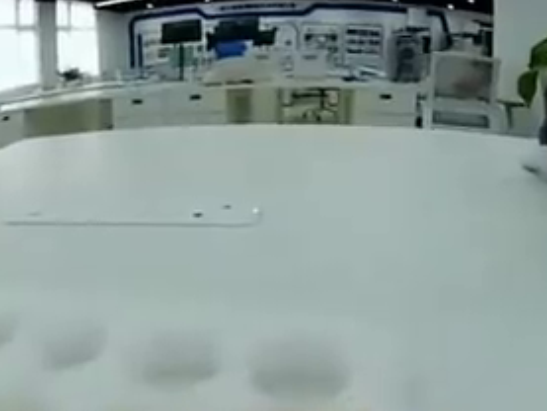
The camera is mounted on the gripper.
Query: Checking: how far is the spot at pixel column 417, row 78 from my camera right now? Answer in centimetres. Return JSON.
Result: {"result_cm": 305.3}
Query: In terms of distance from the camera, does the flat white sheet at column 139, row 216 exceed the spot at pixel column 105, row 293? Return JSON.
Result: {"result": true}
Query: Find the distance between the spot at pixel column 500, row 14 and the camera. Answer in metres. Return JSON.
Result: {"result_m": 3.097}
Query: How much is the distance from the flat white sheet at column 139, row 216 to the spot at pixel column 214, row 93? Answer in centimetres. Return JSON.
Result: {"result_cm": 229.0}
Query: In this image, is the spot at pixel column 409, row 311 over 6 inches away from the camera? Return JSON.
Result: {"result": true}
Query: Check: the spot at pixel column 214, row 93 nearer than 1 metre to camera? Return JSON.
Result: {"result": false}
